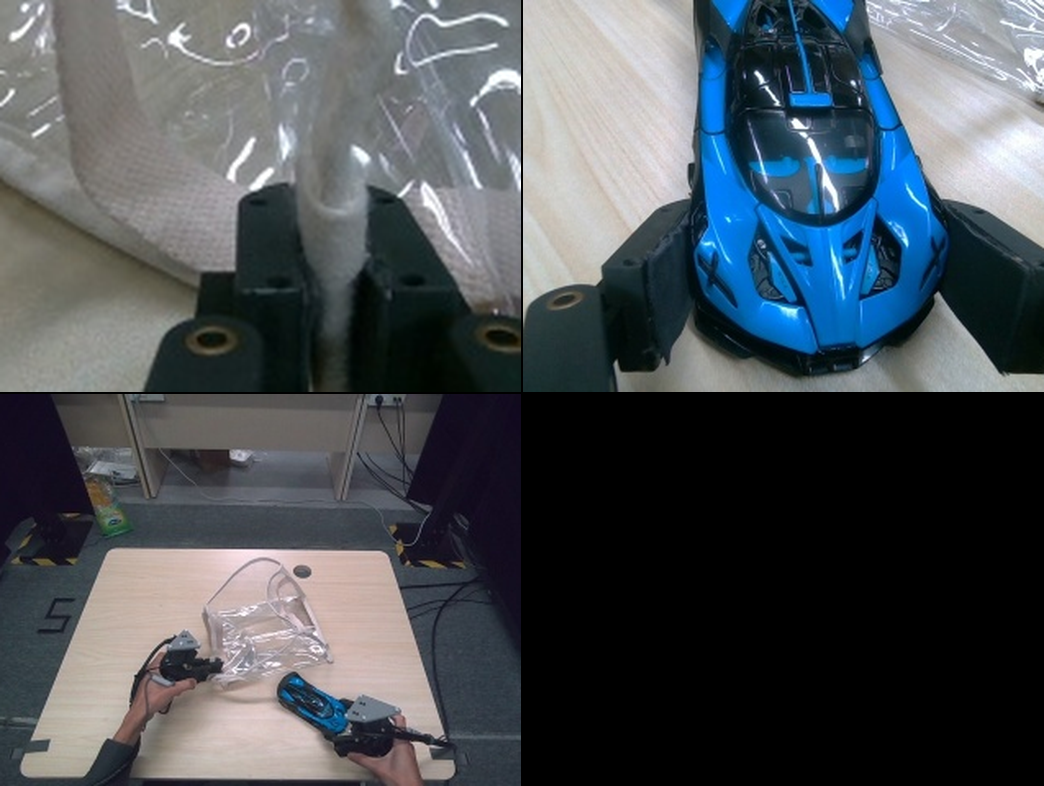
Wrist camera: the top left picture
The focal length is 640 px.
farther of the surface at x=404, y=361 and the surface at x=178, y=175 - The surface at x=178, y=175.
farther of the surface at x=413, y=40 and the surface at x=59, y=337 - The surface at x=413, y=40.
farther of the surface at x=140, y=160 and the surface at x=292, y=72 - The surface at x=292, y=72.
